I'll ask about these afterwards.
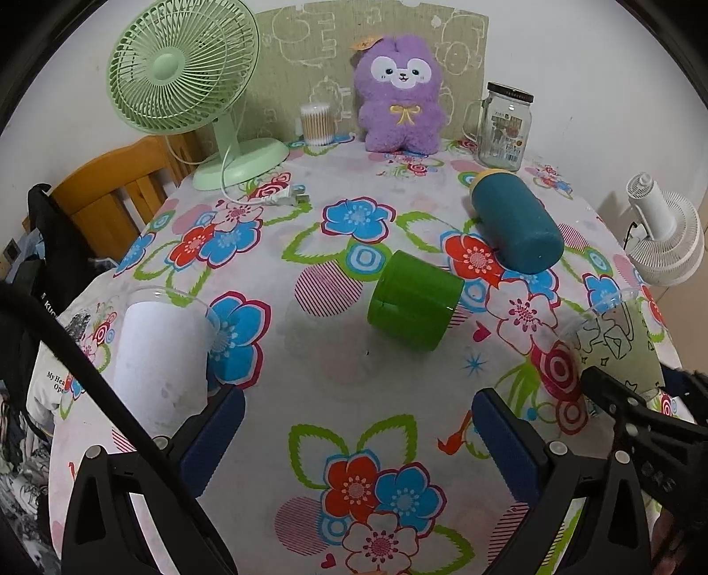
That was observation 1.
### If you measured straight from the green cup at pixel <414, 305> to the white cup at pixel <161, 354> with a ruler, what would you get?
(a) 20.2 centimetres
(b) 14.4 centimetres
b

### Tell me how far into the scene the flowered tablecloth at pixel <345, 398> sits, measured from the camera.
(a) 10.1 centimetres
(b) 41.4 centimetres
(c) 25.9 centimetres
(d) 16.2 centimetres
d

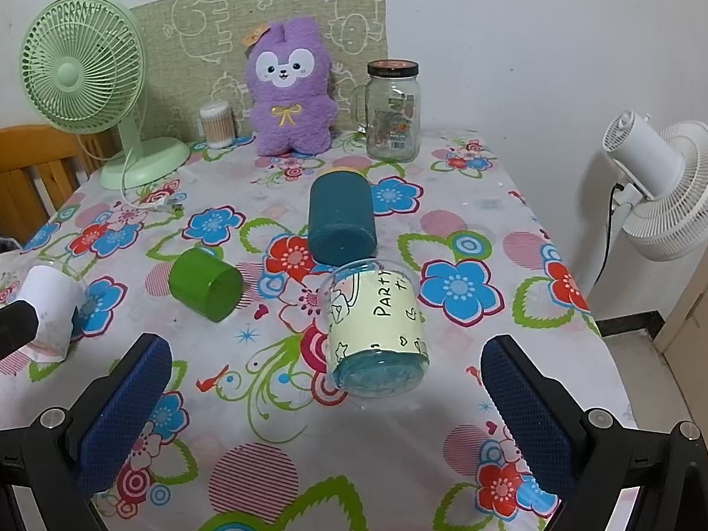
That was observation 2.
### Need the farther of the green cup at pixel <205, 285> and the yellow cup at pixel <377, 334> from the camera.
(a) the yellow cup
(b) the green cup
b

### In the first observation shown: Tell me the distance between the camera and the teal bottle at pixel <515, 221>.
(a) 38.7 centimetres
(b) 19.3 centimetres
b

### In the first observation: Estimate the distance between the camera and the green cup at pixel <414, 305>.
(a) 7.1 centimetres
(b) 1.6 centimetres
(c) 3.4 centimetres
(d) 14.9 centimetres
d

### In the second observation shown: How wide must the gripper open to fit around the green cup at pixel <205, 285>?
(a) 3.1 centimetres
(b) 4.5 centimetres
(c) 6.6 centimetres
c

